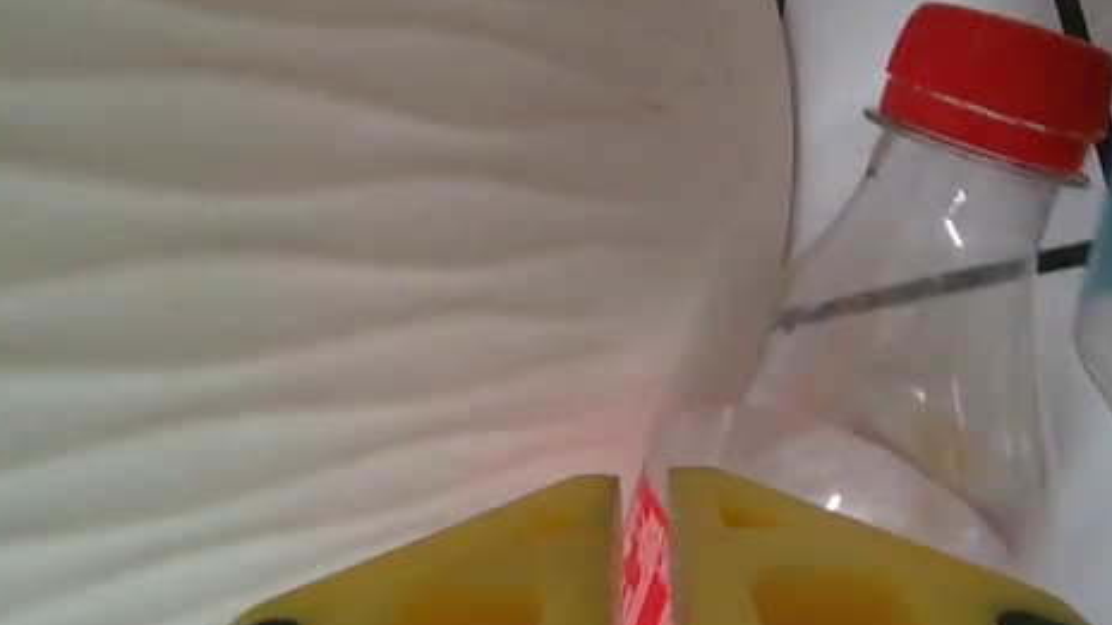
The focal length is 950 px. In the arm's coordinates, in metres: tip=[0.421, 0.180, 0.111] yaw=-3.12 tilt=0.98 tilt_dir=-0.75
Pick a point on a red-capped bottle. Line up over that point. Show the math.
Red-capped bottle: at (938, 307)
Where the gripper would land: (1058, 430)
Error right in the picture ≈ -0.017 m
Error up in the picture ≈ 0.020 m
Picture right, in the arm's axes = (cos(yaw), sin(yaw)) = (cos(-3.12), sin(-3.12)) = (-1.000, -0.022)
Picture up, in the arm's axes = (-sin(yaw), cos(yaw)) = (0.022, -1.000)
Move = error right * picture right + error up * picture up = -0.017 * (-1.000, -0.022) + 0.020 * (0.022, -1.000) = (0.017, -0.020) m
New position = tip + move = (0.421, 0.180) + (0.017, -0.020) = (0.438, 0.160) m
Length of the move = sqrt(0.017^2 + (-0.020)^2) = 0.026 m
Lined up already (within 0.02 m)? 0.026 >= 0.02, so no
